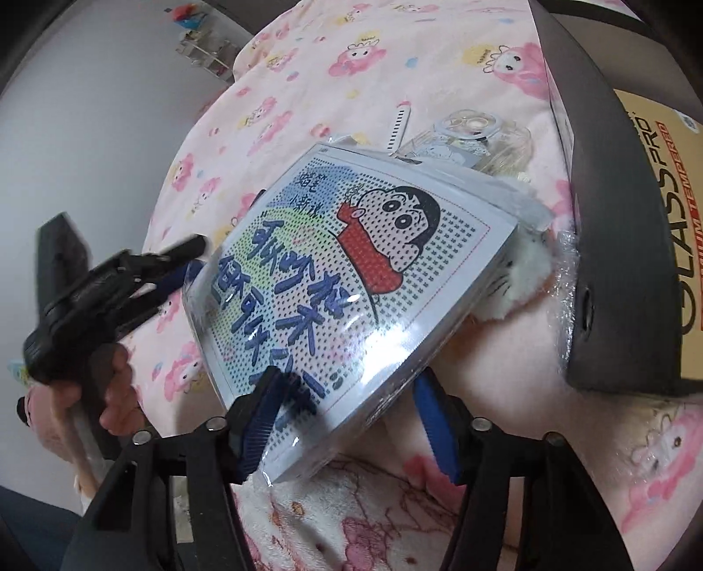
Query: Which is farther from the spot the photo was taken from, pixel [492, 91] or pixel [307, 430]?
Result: pixel [492, 91]
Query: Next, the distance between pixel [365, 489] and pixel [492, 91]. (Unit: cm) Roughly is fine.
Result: around 31 cm
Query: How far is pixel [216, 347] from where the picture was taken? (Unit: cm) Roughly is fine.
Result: around 16 cm
